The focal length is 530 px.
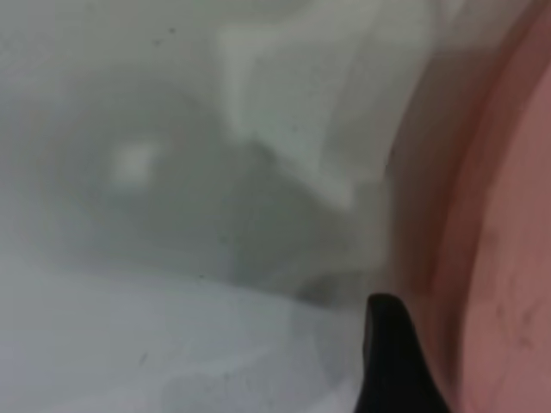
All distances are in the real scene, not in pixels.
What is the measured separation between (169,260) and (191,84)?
3.8cm

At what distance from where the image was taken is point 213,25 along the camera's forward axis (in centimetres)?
10.7

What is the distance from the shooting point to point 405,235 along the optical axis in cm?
14.1

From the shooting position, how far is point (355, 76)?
0.12 m

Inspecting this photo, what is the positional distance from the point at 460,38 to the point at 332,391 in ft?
0.32

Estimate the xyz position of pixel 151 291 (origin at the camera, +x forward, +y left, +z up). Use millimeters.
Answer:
(117, 29, -17)

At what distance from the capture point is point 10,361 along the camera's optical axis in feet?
0.36

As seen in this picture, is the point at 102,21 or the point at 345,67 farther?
the point at 345,67

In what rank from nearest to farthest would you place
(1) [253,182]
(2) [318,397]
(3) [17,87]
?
1. (3) [17,87]
2. (1) [253,182]
3. (2) [318,397]

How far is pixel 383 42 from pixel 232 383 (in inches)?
3.56

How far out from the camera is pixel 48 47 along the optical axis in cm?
9.7

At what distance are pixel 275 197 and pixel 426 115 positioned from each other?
0.04 m

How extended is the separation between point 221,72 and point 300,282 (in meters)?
0.05

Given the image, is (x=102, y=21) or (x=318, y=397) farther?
(x=318, y=397)

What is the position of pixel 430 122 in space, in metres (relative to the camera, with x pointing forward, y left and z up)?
(0.134, -0.038, 0.023)

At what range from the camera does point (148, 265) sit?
0.378 feet

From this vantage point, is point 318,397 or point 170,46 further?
point 318,397

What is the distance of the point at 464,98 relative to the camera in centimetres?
13.5

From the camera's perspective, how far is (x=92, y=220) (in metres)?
0.11

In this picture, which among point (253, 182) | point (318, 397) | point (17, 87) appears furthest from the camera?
point (318, 397)

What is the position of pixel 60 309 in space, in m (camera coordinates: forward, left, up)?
(0.110, 0.046, -0.020)

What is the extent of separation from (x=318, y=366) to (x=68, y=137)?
3.36 inches

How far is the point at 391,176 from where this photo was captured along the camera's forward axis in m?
0.14
